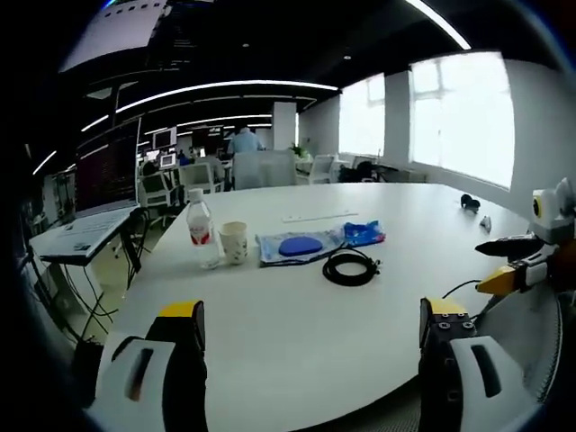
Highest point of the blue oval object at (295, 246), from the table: 0.6 in
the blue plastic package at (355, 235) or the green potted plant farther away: the green potted plant
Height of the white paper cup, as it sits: 3.2 in
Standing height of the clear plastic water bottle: 6.5 in
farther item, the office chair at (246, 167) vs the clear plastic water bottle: the office chair
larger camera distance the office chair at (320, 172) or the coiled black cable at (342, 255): the office chair
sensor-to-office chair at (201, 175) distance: 81.7 in
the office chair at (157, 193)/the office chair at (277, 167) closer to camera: the office chair at (277, 167)
